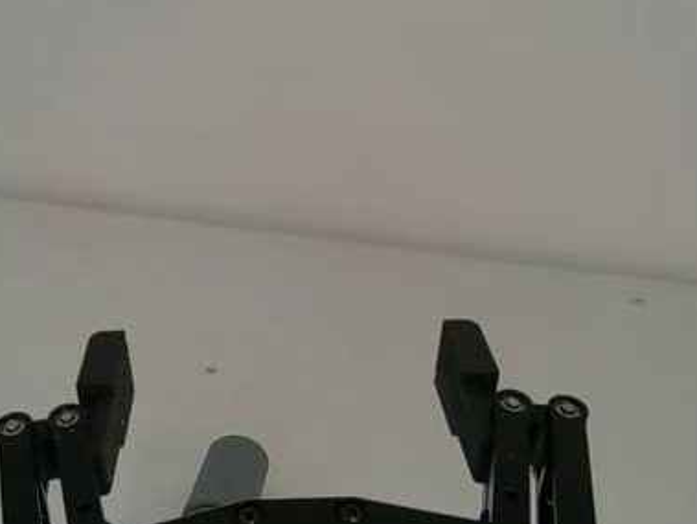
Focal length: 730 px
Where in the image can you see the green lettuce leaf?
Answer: Can't see any green lettuce leaf
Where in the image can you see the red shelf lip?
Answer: Not visible
